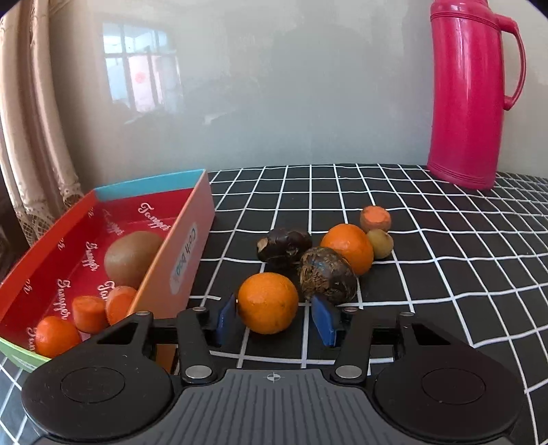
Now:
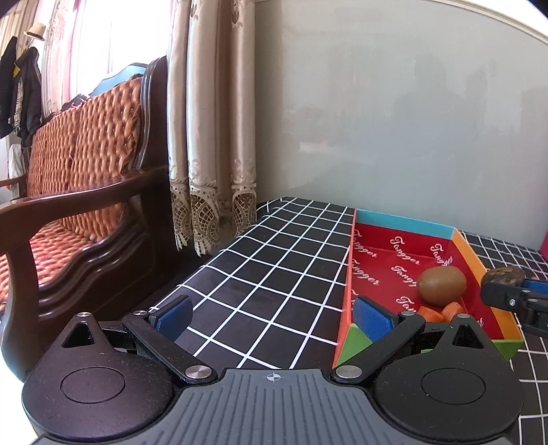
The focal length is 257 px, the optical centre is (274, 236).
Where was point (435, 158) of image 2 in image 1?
[231, 91]
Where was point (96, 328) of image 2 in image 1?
on the gripper
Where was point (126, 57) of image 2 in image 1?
out of view
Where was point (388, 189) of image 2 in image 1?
[189, 144]
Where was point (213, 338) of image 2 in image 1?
out of view
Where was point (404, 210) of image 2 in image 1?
[214, 162]
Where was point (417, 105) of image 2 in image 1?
[197, 42]
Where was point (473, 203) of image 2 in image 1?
[299, 128]
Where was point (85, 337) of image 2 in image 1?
on the gripper
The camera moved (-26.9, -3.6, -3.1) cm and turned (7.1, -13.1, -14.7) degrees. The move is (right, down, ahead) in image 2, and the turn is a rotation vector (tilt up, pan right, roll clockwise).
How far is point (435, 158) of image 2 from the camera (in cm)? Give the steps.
In image 1: (231, 91)
Lens distortion: too large to triangulate
Depth ≈ 45.6 cm
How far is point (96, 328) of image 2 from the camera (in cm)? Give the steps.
In image 1: it moves with the camera, so can't triangulate
Depth ≈ 7.3 cm
